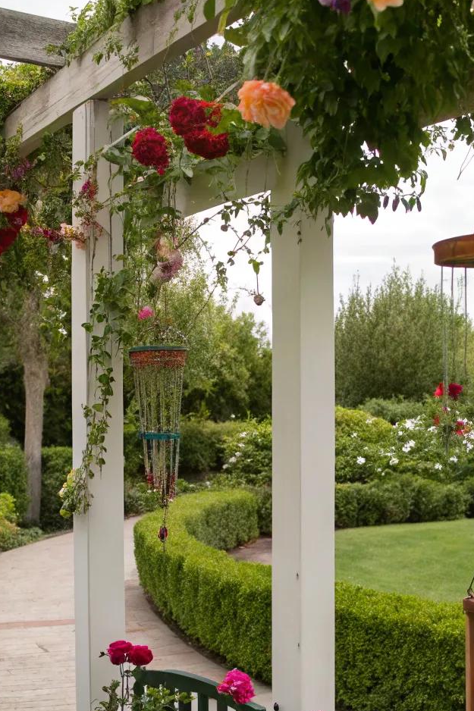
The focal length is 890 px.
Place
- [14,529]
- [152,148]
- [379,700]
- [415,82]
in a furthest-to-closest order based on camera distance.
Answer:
[14,529]
[379,700]
[152,148]
[415,82]

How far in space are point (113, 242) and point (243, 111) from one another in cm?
148

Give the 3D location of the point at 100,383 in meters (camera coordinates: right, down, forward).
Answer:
(-0.49, 0.10, 3.20)

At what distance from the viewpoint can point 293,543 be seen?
261 centimetres

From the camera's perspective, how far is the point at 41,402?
12.9 m

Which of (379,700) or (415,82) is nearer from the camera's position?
(415,82)

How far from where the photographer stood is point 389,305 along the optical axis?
18.0 meters

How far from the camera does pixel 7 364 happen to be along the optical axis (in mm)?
16401

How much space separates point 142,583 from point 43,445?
28.9 feet

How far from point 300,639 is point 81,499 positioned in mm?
1020

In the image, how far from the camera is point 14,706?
5192 millimetres

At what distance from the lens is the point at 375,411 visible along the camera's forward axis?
16.0m

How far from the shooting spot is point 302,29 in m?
1.80

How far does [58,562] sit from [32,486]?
2.99 metres

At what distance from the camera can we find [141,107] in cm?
289

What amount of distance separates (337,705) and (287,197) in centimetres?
359

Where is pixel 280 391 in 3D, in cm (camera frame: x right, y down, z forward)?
(13, 11, 267)

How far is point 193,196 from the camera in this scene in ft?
10.6

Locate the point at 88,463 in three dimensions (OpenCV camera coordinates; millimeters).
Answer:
(-537, 391, 3189)

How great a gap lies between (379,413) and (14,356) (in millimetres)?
6570

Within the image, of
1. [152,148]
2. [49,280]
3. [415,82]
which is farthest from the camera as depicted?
[49,280]

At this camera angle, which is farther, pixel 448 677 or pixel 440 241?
pixel 448 677
